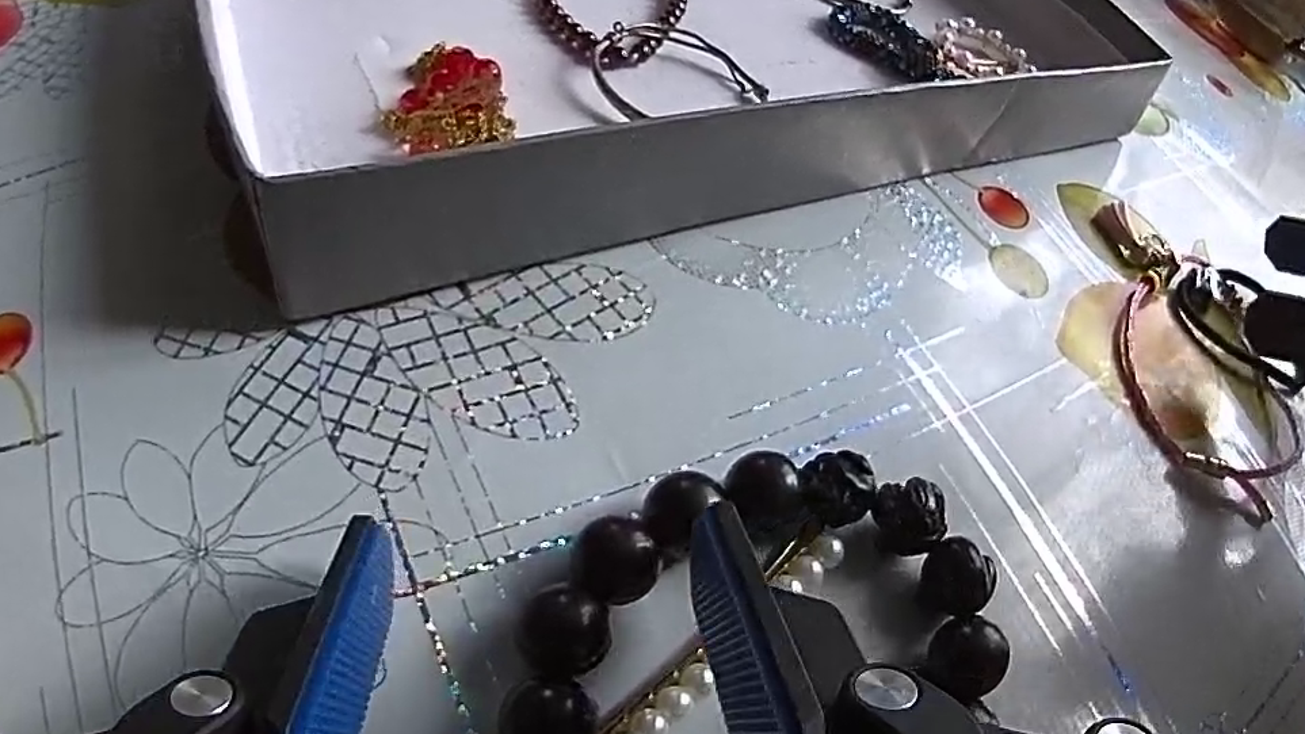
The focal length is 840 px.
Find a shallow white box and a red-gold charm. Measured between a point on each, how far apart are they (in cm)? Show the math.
Shallow white box: at (678, 191), depth ≈ 17.7 cm
Red-gold charm: at (446, 99), depth ≈ 19.8 cm
Offset in the image plane ≈ 5.9 cm
Depth offset = 19.8 − 17.7 = 2.1 cm
Total distance = √(offset in the image plane² + depth offset²) = √(5.9² + 2.1²) = 6.3 cm
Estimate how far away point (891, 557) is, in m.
0.141
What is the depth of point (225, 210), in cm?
18.5
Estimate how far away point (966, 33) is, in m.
0.263
